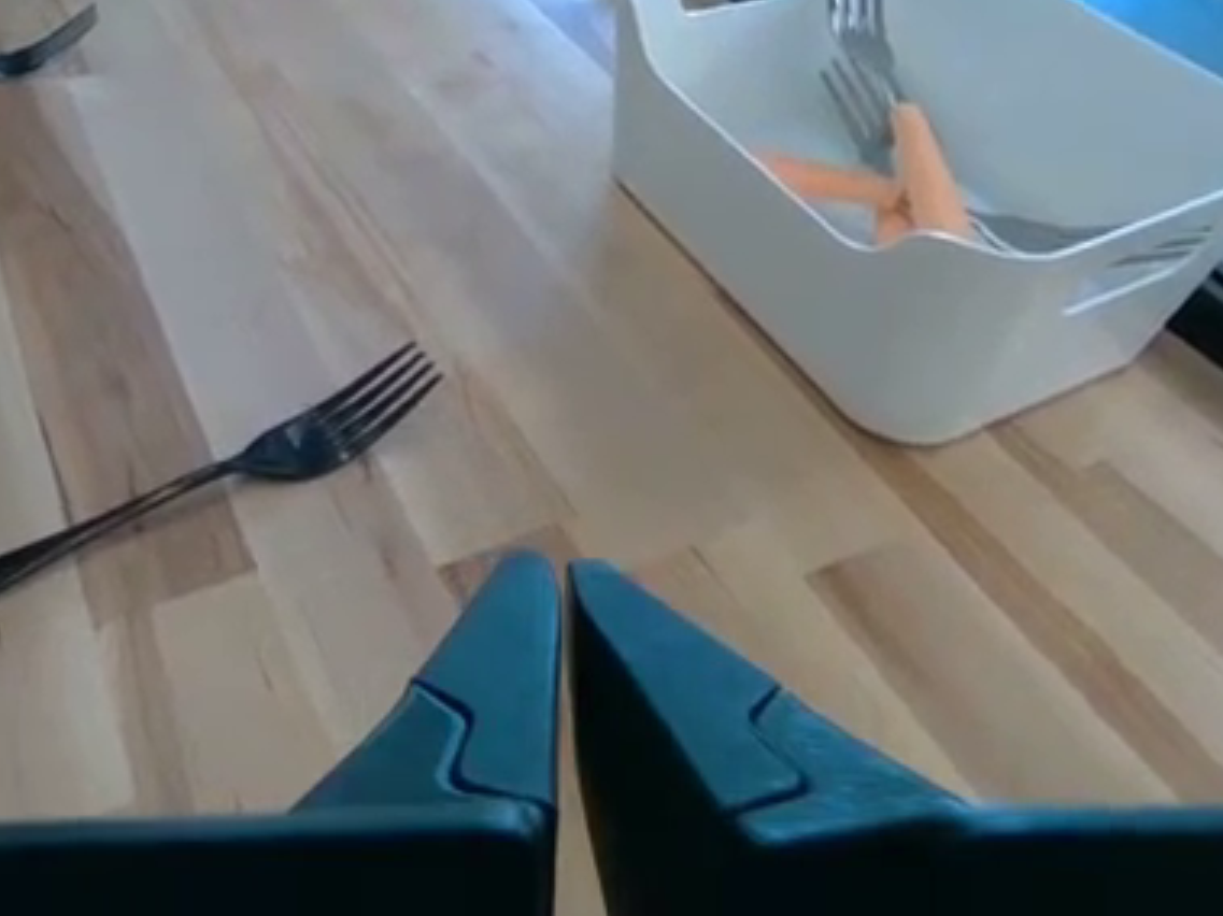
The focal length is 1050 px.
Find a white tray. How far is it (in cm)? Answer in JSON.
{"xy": [950, 320], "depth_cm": 28.1}
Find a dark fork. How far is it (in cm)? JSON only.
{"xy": [130, 507], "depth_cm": 29.2}
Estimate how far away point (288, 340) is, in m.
0.344
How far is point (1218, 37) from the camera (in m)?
2.401
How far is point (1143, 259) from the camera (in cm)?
29.3
